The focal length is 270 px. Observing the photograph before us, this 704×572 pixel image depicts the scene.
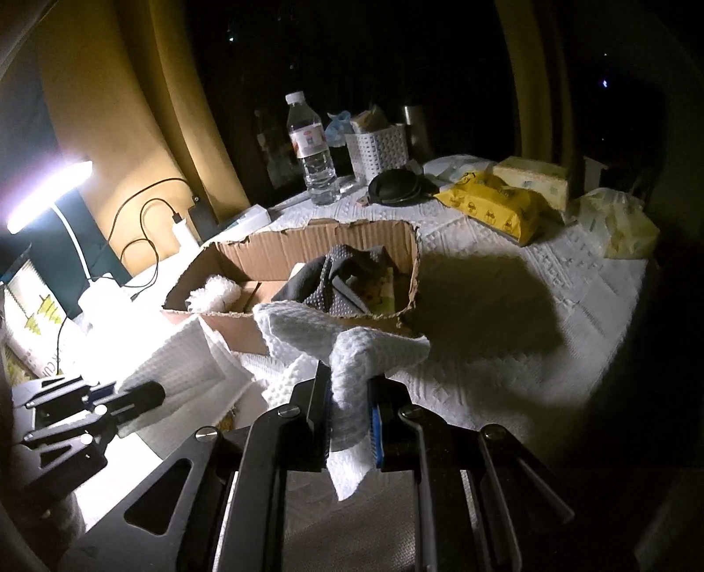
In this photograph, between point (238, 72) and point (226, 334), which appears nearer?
point (226, 334)

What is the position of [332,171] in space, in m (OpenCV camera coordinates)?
(-0.029, -0.216, 0.473)

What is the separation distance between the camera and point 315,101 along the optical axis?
486 mm

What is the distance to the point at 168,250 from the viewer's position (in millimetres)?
467

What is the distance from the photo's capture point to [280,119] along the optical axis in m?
0.497

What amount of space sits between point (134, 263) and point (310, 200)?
0.406m

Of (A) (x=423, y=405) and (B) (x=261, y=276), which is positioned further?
(B) (x=261, y=276)

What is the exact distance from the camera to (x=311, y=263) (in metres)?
0.242

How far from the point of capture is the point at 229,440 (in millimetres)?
68

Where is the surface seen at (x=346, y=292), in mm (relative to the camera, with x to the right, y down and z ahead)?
(-1, 4, 224)

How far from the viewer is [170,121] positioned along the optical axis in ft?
1.068

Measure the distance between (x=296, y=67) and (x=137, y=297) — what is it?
0.571 meters

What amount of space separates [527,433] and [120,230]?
0.663m

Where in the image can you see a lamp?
(48, 198)

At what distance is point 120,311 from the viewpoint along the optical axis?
377 millimetres

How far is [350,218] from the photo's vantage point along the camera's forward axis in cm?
43.6

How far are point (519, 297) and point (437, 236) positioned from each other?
0.473 feet

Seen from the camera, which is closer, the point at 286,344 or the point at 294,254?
the point at 286,344
